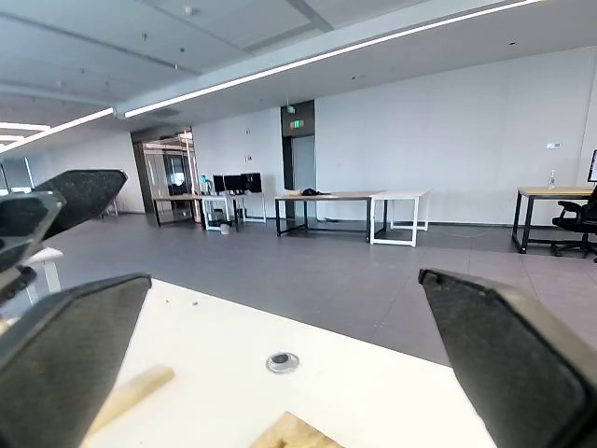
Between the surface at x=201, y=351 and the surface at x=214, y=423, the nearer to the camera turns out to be the surface at x=214, y=423.
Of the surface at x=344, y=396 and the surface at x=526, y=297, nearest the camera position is the surface at x=526, y=297.
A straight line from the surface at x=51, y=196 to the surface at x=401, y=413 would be thirty-six centimetres long.
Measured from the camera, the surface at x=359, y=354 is forty centimetres away.
